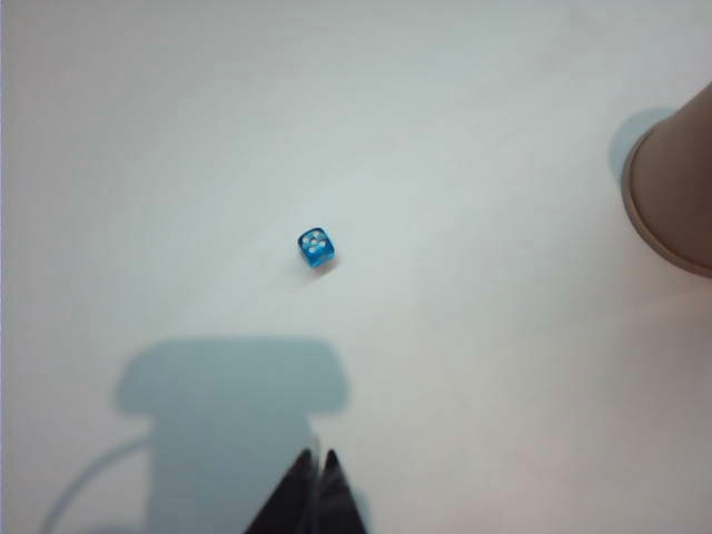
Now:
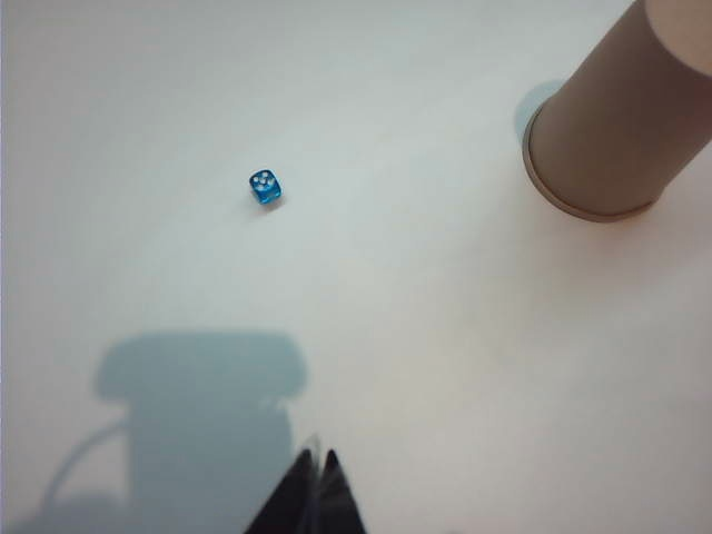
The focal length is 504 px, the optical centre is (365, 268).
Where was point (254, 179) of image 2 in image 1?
[303, 240]
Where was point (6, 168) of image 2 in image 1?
[25, 233]
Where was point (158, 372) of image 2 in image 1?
[196, 474]
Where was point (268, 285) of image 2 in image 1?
[322, 365]
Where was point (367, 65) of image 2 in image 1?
[428, 98]
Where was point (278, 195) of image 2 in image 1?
[331, 256]
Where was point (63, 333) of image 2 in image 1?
[88, 427]
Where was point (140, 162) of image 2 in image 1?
[174, 222]
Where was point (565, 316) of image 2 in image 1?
[691, 399]
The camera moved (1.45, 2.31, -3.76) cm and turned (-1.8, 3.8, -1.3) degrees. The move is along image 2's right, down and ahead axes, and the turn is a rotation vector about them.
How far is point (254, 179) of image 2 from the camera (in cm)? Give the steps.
Match in image 1: (303, 240)
Lens distortion: small
Without the rotation = (303, 240) rotated by (1.8, -3.8, 1.3) degrees = (269, 222)
Parallax in y = 222 − 179 = 43 px
Pixels from centre = 222 − 268 = -46 px
Depth = (focal length × move down − pixels from centre × move ahead) ÷ parallax = (504 × 2.31 − (-46) × (-3.76)) ÷ 43 = (1164.24 − 172.96) ÷ 43 = 991.28 ÷ 43 = 23.1 cm
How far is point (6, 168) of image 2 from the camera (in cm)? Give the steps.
Match in image 1: (25, 233)
Lens distortion: small
Without the rotation = (25, 233) rotated by (1.8, -3.8, 1.3) degrees = (-26, 206)
Parallax in y = 206 − 168 = 38 px
Pixels from centre = 206 − 268 = -62 px
Depth = (focal length × move down − pixels from centre × move ahead) ÷ parallax = (504 × 2.31 − (-62) × (-3.76)) ÷ 38 = (1164.24 − 233.12) ÷ 38 = 931.12 ÷ 38 = 24.5 cm
